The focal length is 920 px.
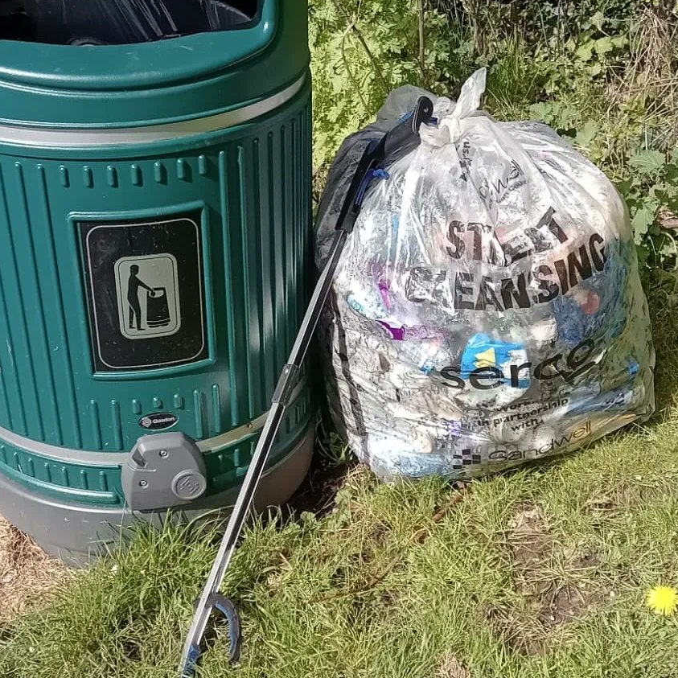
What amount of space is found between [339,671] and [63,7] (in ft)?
4.84

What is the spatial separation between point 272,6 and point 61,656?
127 cm

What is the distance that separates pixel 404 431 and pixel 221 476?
1.40 feet

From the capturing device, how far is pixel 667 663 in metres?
1.77

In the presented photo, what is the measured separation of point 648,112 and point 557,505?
6.10 feet

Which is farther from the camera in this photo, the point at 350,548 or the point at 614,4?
the point at 614,4

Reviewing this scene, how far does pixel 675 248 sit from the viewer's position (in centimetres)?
270

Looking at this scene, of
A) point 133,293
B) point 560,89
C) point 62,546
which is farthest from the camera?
point 560,89

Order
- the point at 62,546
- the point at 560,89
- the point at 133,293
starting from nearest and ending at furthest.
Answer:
the point at 133,293
the point at 62,546
the point at 560,89

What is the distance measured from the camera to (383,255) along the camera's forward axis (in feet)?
6.43

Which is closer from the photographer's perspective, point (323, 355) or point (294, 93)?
point (294, 93)

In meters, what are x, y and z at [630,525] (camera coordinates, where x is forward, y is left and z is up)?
(2.05, -0.65, -0.41)

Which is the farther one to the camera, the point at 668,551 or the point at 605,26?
the point at 605,26

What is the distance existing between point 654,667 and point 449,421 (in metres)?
0.63

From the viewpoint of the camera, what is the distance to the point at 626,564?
77.8 inches

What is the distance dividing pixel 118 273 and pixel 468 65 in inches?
95.2

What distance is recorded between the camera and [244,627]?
1.84 meters

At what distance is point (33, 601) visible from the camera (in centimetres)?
194

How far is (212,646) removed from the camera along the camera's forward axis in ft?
5.95

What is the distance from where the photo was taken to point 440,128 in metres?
1.99

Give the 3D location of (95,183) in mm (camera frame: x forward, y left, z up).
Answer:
(1548, 410, 261)

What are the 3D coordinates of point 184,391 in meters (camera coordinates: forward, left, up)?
(1.79, 0.30, -0.10)

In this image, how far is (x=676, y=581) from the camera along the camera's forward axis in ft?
6.30
